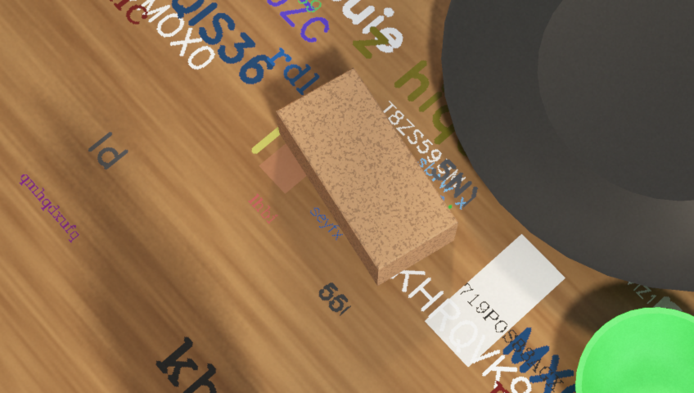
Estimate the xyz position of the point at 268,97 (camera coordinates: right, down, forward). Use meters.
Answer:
(-0.044, -0.055, 0.699)

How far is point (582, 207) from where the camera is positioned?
26.14 inches

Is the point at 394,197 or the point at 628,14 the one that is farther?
the point at 628,14

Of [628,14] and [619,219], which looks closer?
[619,219]

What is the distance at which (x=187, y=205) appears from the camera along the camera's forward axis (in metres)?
0.679

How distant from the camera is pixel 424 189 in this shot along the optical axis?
64.6 cm

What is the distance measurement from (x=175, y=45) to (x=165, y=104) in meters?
0.036

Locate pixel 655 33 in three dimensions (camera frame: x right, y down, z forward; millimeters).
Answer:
(174, -91, 705)

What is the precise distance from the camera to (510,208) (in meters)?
0.655

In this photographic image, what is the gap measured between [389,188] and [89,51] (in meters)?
0.196

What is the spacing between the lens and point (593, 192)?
2.200 ft

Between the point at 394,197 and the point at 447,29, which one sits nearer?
the point at 394,197

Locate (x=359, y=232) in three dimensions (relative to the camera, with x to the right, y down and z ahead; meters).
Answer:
(0.006, 0.018, 0.638)

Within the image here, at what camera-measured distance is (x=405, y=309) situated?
65.8 cm

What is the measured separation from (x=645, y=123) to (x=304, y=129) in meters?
0.189

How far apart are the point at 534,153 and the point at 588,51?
0.238 feet

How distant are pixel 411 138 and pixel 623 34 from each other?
13.5 centimetres

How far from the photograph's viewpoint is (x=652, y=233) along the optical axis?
65.9cm

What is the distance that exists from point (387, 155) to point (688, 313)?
0.179 m

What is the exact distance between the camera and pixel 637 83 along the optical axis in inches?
27.37

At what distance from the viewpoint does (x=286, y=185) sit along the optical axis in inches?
26.84
